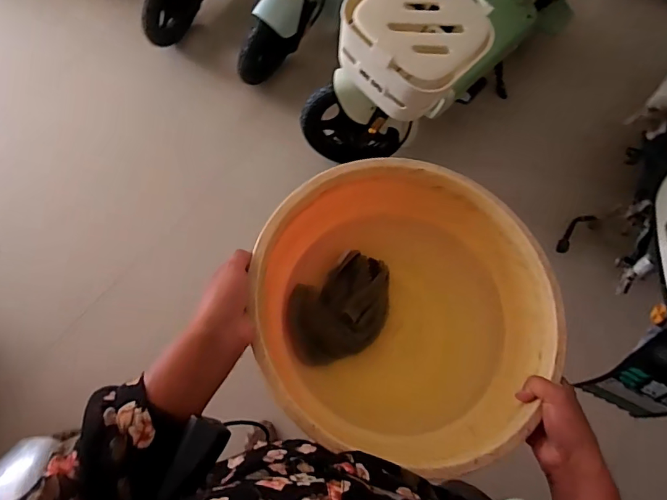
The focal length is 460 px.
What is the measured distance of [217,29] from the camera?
2064 mm

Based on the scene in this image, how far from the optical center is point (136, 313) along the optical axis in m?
1.835

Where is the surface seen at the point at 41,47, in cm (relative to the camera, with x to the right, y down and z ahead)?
(-134.1, -92.7, 208.8)

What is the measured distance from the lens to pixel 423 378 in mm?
629

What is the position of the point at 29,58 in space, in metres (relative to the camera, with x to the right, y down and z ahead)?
(-1.375, -0.866, 2.063)

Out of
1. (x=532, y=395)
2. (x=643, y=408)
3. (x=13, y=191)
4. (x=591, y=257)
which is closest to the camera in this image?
(x=532, y=395)

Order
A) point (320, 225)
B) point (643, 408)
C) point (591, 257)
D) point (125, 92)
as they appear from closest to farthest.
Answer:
point (320, 225) < point (643, 408) < point (591, 257) < point (125, 92)

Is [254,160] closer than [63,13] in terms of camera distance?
Yes

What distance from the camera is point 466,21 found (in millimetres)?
1103

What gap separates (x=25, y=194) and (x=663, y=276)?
222.3 cm

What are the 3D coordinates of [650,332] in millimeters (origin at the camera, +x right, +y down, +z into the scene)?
(819, 213, 1179)

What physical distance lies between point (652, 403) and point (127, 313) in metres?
1.819

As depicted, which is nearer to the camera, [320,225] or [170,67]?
[320,225]

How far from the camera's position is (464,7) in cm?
110.5

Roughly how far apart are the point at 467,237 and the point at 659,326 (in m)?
0.840

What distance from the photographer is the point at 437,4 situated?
3.627 feet

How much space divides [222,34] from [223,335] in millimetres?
1983

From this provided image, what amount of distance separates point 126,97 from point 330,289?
1866 mm

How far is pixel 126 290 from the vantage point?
1840 mm

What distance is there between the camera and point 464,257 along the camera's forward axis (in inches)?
25.56

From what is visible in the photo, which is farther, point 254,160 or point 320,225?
point 254,160

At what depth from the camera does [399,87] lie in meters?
1.089

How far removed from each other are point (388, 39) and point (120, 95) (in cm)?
149.8
